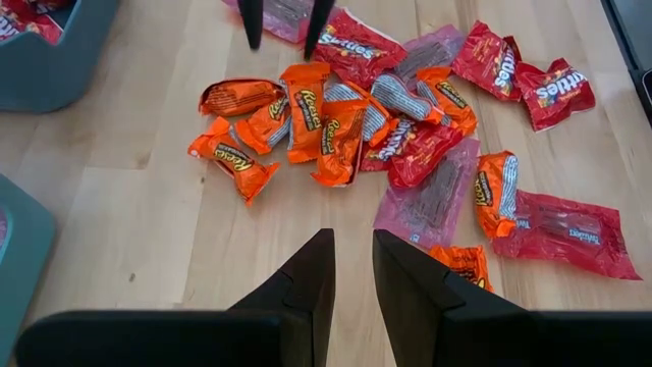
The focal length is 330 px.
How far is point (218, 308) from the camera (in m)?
0.23
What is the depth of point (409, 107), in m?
0.28
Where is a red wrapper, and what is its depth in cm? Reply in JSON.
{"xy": [557, 93], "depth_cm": 30.7}
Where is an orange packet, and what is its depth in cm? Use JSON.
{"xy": [214, 147], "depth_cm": 25.0}
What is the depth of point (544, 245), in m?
0.26
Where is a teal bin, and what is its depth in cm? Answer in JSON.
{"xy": [46, 69], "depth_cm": 23.4}
